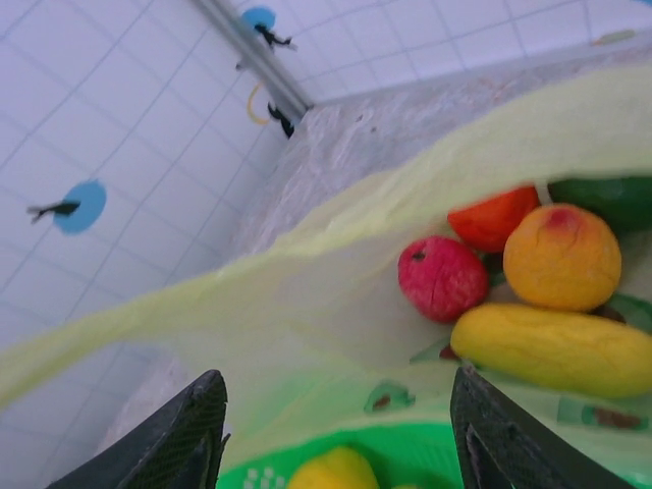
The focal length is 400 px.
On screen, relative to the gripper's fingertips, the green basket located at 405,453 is lower.
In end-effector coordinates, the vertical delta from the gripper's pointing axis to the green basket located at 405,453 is 17.5 centimeters down.
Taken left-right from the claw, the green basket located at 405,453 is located 4.9 centimeters right.
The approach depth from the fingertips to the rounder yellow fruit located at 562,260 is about 14.1 centimeters.
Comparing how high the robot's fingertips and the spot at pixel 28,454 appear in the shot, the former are higher.
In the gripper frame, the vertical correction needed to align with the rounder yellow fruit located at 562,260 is 3.9 centimeters down.
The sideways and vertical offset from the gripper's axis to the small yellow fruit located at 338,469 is 0.3 centimeters right and 18.1 centimeters down.
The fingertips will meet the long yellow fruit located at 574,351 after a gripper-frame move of 13.5 centimeters right, 8.0 centimeters down and 10.7 centimeters forward.
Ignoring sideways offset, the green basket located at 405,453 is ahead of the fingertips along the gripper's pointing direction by 11.2 centimeters.
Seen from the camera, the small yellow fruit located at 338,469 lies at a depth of 26.8 centimeters.
